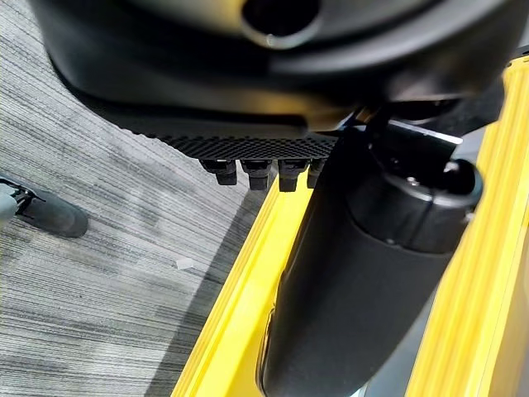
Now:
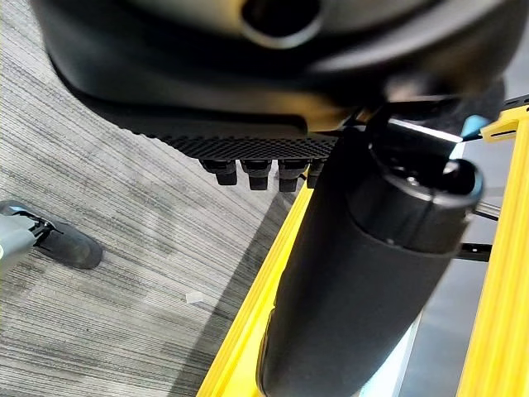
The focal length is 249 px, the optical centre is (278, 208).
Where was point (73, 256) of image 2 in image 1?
[59, 225]
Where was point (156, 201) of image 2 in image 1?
[139, 167]
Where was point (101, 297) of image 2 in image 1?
[91, 265]
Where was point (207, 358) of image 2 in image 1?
[201, 319]
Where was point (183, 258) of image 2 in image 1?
[171, 226]
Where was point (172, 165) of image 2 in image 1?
hidden
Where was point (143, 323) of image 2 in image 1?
[135, 289]
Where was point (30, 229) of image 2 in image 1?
[11, 195]
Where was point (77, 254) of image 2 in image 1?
[62, 222]
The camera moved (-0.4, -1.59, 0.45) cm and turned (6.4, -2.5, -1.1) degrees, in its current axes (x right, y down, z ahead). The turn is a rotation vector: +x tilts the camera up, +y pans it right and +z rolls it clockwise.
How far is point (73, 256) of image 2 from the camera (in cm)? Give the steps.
In image 1: (59, 225)
Lens distortion: small
Without the rotation = (59, 225) rotated by (-6.4, 2.5, 1.1) degrees = (74, 248)
Parallax in y = 248 - 256 = -8 px, too small to triangulate
Estimated depth ~ 47.1 cm
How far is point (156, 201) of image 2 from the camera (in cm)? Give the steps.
In image 1: (139, 167)
Lens distortion: small
Without the rotation = (139, 167) rotated by (-6.4, 2.5, 1.1) degrees = (155, 193)
Parallax in y = 193 - 201 = -8 px, too small to triangulate
Estimated depth ~ 56.9 cm
